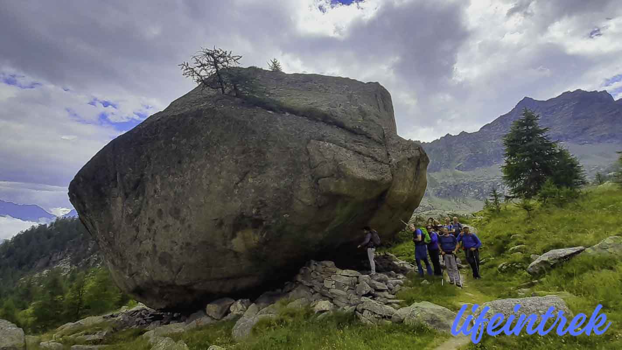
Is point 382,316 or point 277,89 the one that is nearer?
point 382,316

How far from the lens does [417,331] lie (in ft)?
30.8

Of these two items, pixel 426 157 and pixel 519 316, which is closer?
pixel 519 316

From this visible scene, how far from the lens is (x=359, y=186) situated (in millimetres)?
14023

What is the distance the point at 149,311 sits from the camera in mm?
20344

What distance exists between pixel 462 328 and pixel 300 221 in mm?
7527

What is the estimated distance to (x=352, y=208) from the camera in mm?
14742

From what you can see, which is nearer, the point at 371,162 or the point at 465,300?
the point at 465,300

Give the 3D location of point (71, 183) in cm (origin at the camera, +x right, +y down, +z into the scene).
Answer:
(-1411, 48, 1741)

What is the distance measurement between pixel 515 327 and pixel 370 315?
4.47m

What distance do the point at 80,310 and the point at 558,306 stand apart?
4089 cm

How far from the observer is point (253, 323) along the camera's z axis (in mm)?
11992

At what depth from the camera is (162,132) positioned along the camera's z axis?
1622 centimetres

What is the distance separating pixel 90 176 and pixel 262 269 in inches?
449

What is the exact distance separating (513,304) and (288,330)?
24.6ft

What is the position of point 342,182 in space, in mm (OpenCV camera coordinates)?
(1450, 355, 13719)

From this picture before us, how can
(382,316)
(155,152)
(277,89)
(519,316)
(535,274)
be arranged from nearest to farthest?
(519,316) < (382,316) < (535,274) < (155,152) < (277,89)

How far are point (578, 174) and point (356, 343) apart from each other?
30.8 meters

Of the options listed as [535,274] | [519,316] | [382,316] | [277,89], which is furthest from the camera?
[277,89]

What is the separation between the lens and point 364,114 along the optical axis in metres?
17.2

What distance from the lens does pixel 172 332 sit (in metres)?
13.9

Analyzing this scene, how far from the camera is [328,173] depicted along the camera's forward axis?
13.8m

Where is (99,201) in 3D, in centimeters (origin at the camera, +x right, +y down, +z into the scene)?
(-1185, 151, 1661)
